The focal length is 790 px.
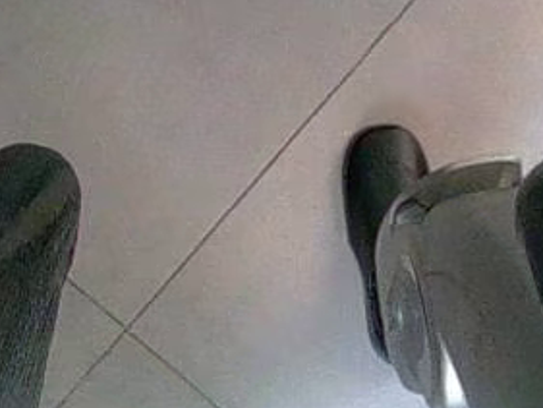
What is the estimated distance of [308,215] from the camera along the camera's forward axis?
24.65 inches

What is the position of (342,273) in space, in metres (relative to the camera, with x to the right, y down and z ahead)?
(0.056, 0.054, 0.633)

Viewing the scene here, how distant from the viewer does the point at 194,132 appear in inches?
24.34

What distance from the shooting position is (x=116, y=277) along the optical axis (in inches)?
25.37

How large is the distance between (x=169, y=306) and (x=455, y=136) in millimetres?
265

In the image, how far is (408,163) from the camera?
23.28 inches

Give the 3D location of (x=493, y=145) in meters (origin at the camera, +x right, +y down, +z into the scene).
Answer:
(0.171, -0.045, 0.611)

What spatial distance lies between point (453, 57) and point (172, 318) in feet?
0.996

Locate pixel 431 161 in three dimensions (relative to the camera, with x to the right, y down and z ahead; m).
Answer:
(0.124, -0.034, 0.614)

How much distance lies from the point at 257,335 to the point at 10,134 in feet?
0.842

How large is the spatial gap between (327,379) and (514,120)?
0.831 feet

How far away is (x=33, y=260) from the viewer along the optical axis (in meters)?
0.080

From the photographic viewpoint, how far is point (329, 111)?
0.611 meters

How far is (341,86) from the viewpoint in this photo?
606 mm

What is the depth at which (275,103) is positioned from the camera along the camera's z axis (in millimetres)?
610

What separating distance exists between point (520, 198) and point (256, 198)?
0.518 meters

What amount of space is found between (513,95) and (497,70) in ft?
0.076

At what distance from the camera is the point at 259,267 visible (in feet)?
2.085
